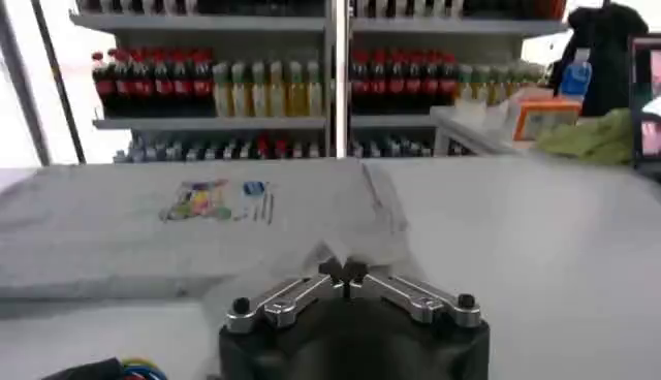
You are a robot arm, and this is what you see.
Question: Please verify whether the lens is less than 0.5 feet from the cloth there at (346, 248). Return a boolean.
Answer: false

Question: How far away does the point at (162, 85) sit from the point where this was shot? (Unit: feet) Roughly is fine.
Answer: around 4 feet

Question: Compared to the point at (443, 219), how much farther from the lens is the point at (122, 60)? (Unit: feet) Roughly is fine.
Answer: around 3 feet

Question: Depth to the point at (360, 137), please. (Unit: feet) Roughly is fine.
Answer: around 5 feet

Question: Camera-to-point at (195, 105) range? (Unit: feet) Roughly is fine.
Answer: around 4 feet

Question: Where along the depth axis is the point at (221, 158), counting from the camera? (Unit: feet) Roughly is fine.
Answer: around 5 feet

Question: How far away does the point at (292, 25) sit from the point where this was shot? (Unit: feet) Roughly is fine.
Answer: around 4 feet

